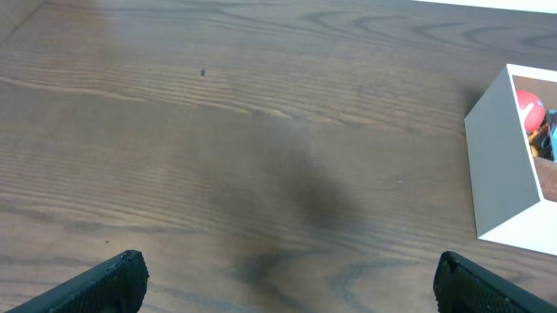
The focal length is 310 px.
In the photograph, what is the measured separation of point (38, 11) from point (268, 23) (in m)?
0.43

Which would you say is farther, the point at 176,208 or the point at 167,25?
the point at 167,25

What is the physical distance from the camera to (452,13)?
1.913 feet

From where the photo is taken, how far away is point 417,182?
15.09 inches

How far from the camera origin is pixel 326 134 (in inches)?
16.71

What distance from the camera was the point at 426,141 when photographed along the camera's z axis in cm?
41.8

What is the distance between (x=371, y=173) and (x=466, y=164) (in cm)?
13.1

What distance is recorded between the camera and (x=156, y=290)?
12.42 inches

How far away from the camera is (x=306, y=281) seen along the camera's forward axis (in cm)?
32.0

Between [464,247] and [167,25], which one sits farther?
[167,25]

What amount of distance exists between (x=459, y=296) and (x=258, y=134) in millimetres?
359

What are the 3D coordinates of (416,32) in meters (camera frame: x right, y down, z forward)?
(0.253, -0.227, 0.552)

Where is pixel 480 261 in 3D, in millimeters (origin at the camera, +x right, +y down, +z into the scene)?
(224, 117, 330)

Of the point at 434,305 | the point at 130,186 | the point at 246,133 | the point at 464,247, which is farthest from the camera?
the point at 246,133

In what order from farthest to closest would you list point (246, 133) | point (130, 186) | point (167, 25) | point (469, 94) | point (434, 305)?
point (167, 25), point (469, 94), point (246, 133), point (130, 186), point (434, 305)

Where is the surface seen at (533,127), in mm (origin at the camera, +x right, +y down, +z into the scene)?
(299, -34, 348)

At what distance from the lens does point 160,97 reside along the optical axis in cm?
46.3

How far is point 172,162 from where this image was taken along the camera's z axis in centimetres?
40.0

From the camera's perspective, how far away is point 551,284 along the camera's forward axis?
0.32m

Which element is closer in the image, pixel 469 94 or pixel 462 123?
pixel 462 123

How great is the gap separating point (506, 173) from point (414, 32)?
0.34 metres

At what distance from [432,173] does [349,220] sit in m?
0.13

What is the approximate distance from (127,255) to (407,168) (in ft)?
1.22
